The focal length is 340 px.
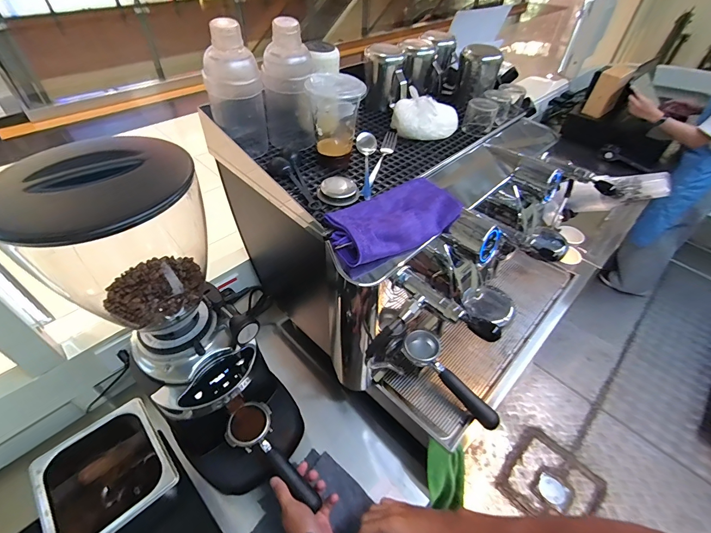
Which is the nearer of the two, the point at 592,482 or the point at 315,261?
the point at 315,261

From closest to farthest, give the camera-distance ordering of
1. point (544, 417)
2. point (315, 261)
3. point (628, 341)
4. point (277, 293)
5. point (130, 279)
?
point (130, 279)
point (315, 261)
point (277, 293)
point (544, 417)
point (628, 341)

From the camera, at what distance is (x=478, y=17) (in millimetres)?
1006

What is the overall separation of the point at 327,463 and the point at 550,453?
1.237 m

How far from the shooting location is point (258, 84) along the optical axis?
1.814 ft

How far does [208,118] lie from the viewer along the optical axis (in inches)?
22.25

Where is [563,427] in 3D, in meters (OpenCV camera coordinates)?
(0.908, 0.705, 1.505)

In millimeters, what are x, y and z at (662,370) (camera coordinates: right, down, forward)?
(1491, 502, 1671)

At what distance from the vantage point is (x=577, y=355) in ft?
5.699

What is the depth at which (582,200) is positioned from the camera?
37.07 inches

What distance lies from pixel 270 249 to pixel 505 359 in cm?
55.3

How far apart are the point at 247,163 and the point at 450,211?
0.327 meters

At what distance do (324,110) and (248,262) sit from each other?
0.422 meters

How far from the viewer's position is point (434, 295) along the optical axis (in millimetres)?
484

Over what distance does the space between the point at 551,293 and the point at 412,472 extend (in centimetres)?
53.3

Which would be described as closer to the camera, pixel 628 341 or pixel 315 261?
pixel 315 261

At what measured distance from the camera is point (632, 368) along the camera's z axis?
5.520 ft

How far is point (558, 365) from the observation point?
1.711 meters

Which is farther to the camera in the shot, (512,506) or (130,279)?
(512,506)

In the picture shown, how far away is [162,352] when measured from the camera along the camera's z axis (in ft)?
1.667

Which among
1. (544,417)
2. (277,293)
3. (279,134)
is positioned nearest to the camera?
(279,134)

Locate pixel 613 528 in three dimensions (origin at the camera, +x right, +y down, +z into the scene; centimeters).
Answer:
(30.8, 31.2, 41.0)

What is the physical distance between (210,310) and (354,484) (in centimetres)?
41.7
